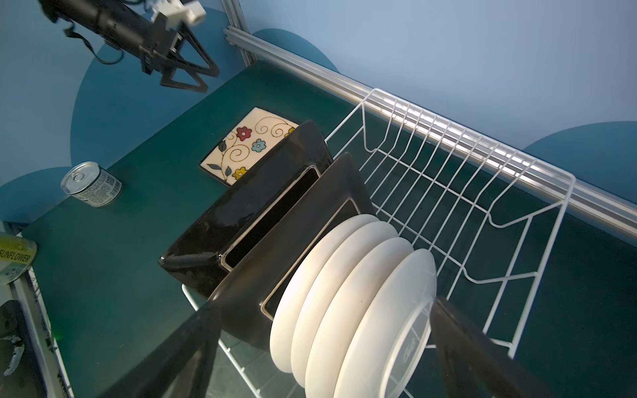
What's the spacing between the jaw tips and the round plate at pixel (295, 293)? -> 12.9 cm
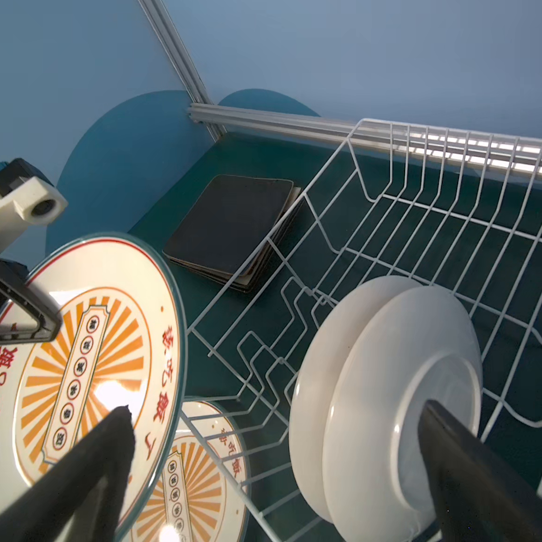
What's the spacing between the jaw tips and the round cream plate at pixel (199, 512)? -> 34.4 cm
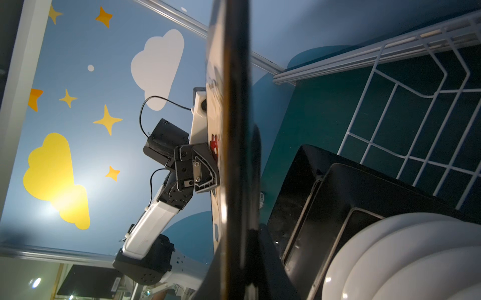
What's the spacing between the jaw tips and the round plate at pixel (366, 238)? -> 16.7 cm
